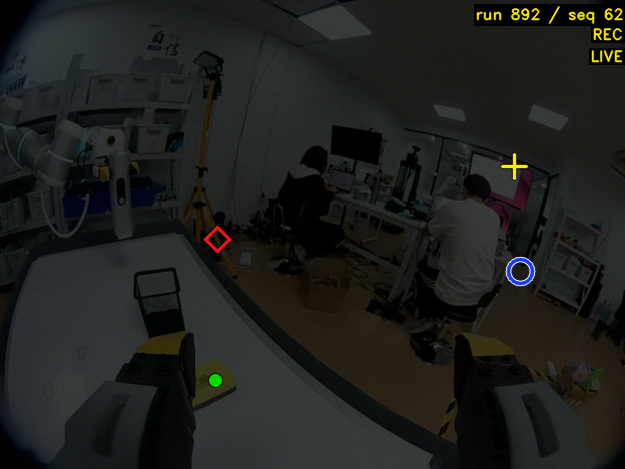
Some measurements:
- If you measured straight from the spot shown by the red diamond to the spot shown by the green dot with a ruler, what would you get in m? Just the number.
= 1.77
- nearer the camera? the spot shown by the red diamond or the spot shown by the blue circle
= spot shown by the red diamond
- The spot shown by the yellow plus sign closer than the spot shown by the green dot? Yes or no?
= No.
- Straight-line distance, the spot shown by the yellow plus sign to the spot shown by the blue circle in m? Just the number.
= 3.58
